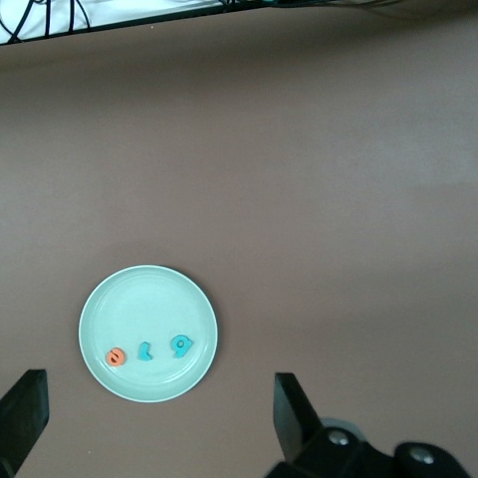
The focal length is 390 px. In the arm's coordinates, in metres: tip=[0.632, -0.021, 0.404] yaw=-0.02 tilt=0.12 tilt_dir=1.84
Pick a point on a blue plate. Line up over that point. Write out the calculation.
Blue plate: at (148, 331)
Going straight down, the gripper lands at: (189, 282)
Error right in the picture ≈ -0.062 m
Error up in the picture ≈ -0.074 m
Picture right, in the arm's axes = (cos(yaw), sin(yaw)) = (cos(-0.02), sin(-0.02)) = (1.000, -0.020)
Picture up, in the arm's axes = (-sin(yaw), cos(yaw)) = (0.020, 1.000)
Move = error right × picture right + error up × picture up = -0.062 × (1.000, -0.020) + (-0.074) × (0.020, 1.000) = (-0.063, -0.073) m
Target = tip + move = (0.632, -0.021) + (-0.063, -0.073) = (0.569, -0.094) m
Distance to move = √((-0.063)² + (-0.073)²) = 0.096 m
Lined up already (within 0.02 m)? 0.096 ≥ 0.02, so no
